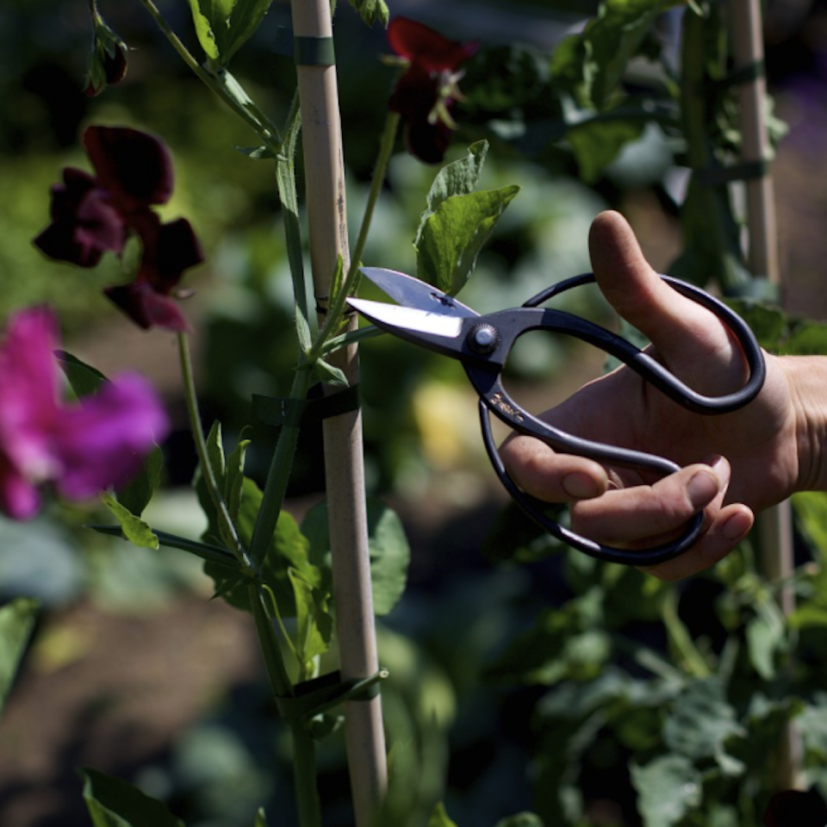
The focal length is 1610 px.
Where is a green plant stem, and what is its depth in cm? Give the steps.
Pixel: (362, 237)
Endpoints: (317, 357), (398, 115)
Size in the image = sqrt((398 - 317)**2 + (357 - 115)**2) = 255 px
True size ~ 9.5 cm
Distance = focal length * true size / size in the image = 1610 * 9.5 / 255 = 60.0 cm
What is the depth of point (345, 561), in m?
0.653
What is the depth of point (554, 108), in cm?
84.4
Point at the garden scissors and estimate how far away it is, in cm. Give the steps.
Pixel: (489, 360)
Endpoints: (362, 270), (699, 515)
Size in the image = sqrt((699 - 362)**2 + (515 - 270)**2) = 417 px
True size ~ 16.7 cm
Distance = focal length * true size / size in the image = 1610 * 16.7 / 417 = 64.5 cm
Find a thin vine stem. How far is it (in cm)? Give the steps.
Pixel: (205, 457)
Endpoints: (177, 334), (248, 570)
Size in the image = sqrt((248 - 177)**2 + (570 - 334)**2) = 246 px
True size ~ 9.2 cm
Distance = focal length * true size / size in the image = 1610 * 9.2 / 246 = 60.2 cm
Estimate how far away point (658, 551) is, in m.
0.632
